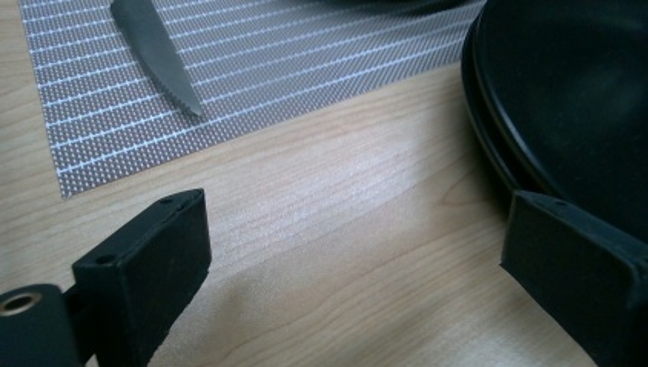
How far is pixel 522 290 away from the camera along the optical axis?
11.9 centimetres

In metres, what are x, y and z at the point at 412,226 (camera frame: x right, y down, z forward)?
(0.034, 0.017, 0.129)

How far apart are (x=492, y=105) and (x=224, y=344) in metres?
0.118

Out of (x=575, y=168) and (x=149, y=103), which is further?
(x=149, y=103)

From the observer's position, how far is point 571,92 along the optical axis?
149 mm

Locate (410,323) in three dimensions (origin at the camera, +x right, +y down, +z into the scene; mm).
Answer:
(29, 46, 110)

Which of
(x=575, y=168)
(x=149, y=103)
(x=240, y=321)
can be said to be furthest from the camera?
(x=149, y=103)

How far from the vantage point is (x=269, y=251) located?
11.8 cm

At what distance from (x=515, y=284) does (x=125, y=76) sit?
7.36 inches

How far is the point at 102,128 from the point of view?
0.453ft

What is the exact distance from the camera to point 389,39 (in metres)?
0.188

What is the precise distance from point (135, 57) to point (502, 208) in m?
0.181

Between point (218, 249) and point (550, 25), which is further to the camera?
point (550, 25)

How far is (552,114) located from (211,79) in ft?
0.501

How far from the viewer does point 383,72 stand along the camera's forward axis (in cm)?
17.3

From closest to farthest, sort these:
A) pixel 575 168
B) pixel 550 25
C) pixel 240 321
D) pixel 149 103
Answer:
1. pixel 240 321
2. pixel 575 168
3. pixel 149 103
4. pixel 550 25

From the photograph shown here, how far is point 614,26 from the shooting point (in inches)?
6.92

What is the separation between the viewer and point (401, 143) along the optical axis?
0.150 m

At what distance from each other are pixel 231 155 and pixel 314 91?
5.2 cm

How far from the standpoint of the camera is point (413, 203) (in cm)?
13.4

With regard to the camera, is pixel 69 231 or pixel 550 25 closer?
pixel 69 231

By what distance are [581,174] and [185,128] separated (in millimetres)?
159

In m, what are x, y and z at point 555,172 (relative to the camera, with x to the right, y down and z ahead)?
(0.071, -0.003, 0.102)
